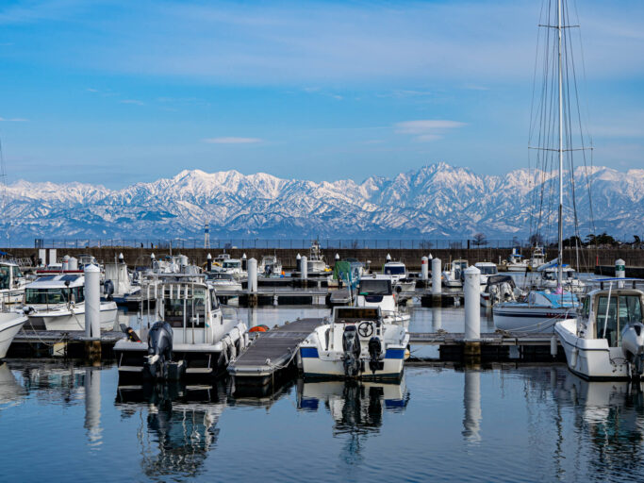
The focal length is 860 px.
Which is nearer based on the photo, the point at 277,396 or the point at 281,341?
the point at 277,396

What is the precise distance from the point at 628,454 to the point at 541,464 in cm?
213

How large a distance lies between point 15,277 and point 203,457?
30.2m

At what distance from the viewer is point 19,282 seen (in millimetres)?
45249

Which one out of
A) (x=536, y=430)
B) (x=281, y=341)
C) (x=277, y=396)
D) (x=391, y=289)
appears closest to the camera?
(x=536, y=430)

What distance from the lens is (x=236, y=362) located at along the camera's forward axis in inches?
980

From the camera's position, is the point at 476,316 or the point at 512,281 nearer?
the point at 476,316

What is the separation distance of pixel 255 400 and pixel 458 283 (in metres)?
40.0

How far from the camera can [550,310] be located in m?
35.6

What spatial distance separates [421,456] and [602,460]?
146 inches

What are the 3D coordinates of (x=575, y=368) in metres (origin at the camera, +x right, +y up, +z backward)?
(7.81, -3.90, -26.32)

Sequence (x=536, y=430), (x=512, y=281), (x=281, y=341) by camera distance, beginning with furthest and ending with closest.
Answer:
(x=512, y=281) → (x=281, y=341) → (x=536, y=430)

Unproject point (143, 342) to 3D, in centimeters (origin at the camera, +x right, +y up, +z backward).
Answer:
(-531, -302, -2563)

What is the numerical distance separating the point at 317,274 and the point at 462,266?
13.7 meters

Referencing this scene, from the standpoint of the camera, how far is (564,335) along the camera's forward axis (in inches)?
1081

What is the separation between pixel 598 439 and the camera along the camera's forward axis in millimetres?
19382

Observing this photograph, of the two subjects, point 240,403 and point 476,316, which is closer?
point 240,403

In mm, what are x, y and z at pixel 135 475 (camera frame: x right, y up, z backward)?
(-3631, -4559, -16730)

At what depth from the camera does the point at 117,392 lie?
24600mm

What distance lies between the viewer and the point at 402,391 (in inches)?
959

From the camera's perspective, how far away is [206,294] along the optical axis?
26168 mm

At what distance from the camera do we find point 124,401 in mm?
23501

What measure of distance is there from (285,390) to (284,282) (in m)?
45.9
